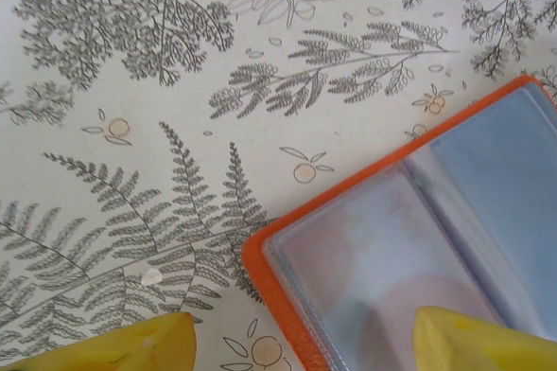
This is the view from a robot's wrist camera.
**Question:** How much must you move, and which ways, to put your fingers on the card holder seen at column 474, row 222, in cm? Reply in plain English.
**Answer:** It needs 6.4cm right, 0.2cm up and 4.8cm forward.

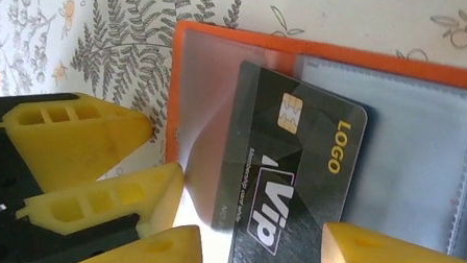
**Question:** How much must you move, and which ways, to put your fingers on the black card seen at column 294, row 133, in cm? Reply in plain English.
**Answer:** It needs 1.1cm right, 0.5cm up and 4.0cm forward.

